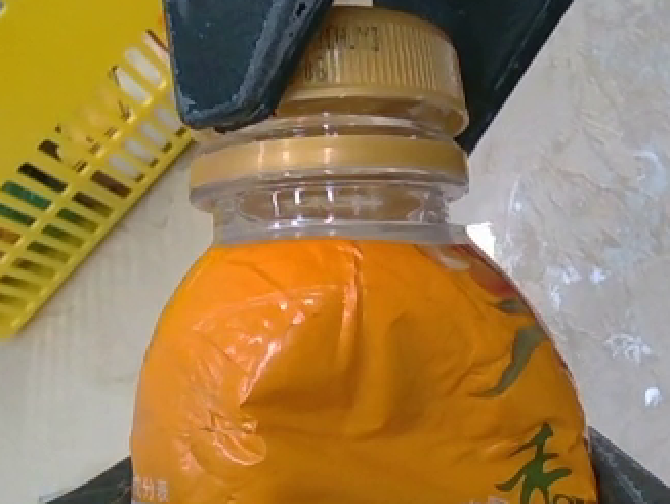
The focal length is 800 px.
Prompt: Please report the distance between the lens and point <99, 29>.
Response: 0.474 m

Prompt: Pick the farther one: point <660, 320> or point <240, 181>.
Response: point <660, 320>

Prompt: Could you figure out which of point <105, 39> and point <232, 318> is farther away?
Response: point <105, 39>

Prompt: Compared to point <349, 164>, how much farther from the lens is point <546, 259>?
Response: 0.370 m

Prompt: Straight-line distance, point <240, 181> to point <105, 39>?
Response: 0.412 m

